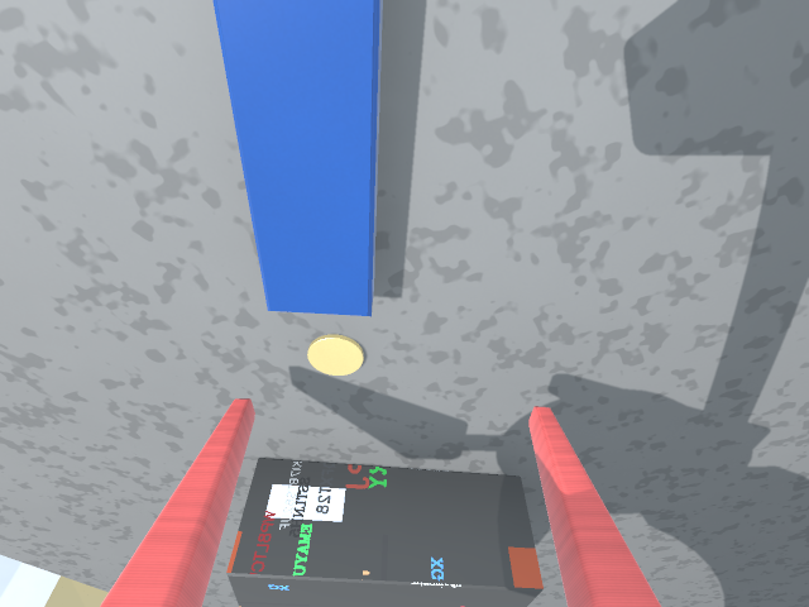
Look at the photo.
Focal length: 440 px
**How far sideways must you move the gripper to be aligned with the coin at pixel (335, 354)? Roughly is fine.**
20 mm left

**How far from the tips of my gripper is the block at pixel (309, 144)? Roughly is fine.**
85 mm

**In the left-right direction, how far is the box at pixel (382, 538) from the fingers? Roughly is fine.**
5 mm left

